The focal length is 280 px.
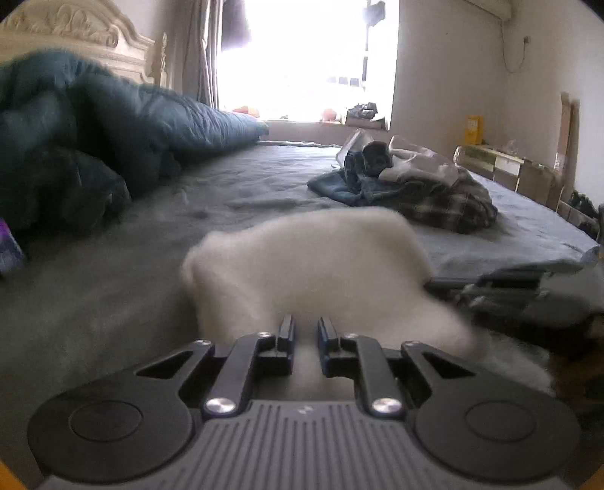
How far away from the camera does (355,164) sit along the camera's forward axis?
2.138 feet

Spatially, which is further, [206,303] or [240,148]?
[240,148]

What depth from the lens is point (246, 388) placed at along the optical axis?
0.219 ft

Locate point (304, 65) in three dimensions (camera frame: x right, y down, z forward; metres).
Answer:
(-0.002, -1.894, 2.310)

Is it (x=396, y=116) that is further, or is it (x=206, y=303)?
(x=396, y=116)

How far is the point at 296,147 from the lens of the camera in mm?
1358

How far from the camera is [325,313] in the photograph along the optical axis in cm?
17.4

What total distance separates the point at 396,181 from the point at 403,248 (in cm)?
37.1

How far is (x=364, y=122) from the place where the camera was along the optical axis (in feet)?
7.131

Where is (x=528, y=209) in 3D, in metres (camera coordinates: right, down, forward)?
(0.812, -0.172, 0.774)

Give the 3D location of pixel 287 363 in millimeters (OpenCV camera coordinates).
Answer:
(-6, 39, 98)

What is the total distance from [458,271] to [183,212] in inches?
18.48

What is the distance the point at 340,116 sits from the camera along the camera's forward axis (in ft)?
7.765

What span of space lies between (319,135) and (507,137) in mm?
1832

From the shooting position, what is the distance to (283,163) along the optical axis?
946 millimetres

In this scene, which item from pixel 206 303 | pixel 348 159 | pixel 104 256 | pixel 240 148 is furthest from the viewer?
pixel 240 148

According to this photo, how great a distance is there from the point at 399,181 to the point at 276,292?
47.1 centimetres

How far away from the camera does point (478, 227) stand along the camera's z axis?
51.6 cm

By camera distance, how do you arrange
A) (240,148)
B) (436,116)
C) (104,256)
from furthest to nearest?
1. (436,116)
2. (240,148)
3. (104,256)

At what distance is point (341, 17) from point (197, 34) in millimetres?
1499

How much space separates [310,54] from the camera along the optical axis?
2.252m

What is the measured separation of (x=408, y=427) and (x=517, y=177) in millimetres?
2204

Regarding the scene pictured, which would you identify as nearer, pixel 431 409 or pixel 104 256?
pixel 431 409
